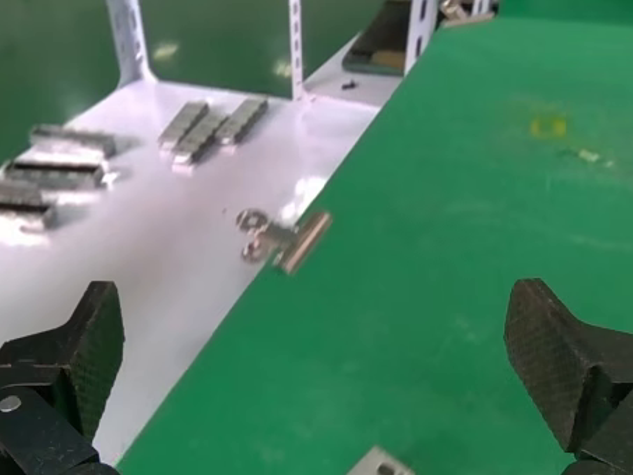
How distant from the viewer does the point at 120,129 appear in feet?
2.742

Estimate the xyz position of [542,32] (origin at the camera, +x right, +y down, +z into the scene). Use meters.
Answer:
(0.271, -0.246, 0.762)

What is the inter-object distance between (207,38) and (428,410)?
2.749 m

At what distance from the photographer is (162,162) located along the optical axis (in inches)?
30.25

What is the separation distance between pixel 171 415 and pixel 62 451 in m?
0.260

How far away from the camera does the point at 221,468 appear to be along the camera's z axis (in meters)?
0.312

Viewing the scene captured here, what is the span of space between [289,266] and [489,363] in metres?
0.150

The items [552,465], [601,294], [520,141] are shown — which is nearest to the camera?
[552,465]

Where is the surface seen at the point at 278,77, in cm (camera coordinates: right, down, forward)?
(-15.8, -64.7, 248.4)

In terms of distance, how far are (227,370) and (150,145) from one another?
50.8 cm

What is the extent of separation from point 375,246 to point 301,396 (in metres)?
0.144

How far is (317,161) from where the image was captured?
761 mm

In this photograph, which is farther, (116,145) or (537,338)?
(116,145)

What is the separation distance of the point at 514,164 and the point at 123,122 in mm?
556

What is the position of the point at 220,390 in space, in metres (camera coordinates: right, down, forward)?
(-0.057, 0.090, 0.352)

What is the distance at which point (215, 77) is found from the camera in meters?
2.511

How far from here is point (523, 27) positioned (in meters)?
0.781

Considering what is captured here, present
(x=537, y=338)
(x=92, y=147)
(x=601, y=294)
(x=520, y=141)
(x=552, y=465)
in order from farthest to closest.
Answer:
(x=92, y=147), (x=520, y=141), (x=601, y=294), (x=552, y=465), (x=537, y=338)

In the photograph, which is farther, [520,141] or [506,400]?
[520,141]

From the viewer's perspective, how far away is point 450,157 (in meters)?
0.548

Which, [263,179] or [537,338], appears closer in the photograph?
[537,338]

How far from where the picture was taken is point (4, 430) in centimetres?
9.5

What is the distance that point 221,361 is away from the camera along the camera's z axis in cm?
37.0
